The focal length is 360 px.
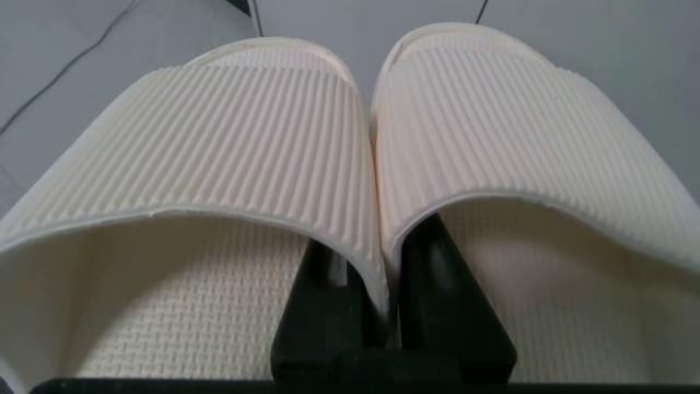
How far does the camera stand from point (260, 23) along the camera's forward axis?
0.68 meters

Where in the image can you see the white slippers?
(252,142)
